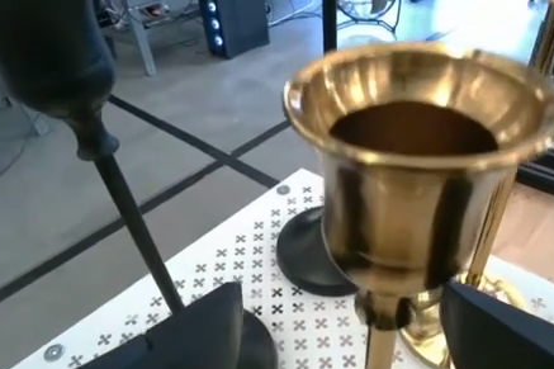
### Figure out whether the gold candlestick at pixel x=424, y=116 lies left or right of the hand.
right

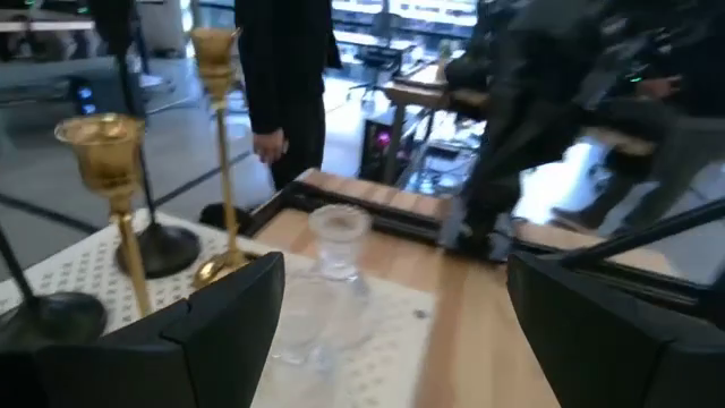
### Figure out whether the gold candlestick at pixel x=102, y=136 lies left or right of the hand.
left

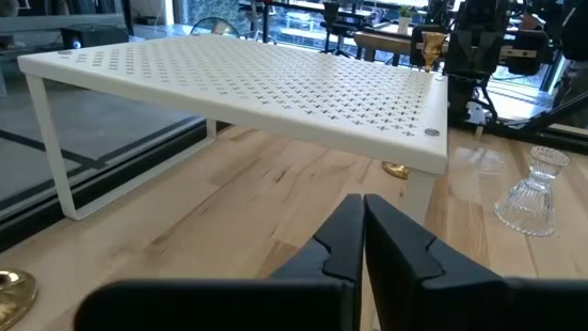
### Figure out whether the gold holder at pixel x=12, y=282 lies left or right of the hand.
left

